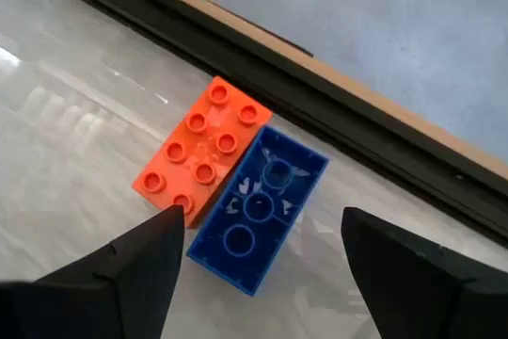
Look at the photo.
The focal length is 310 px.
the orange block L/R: Left.
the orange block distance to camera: 5 inches.
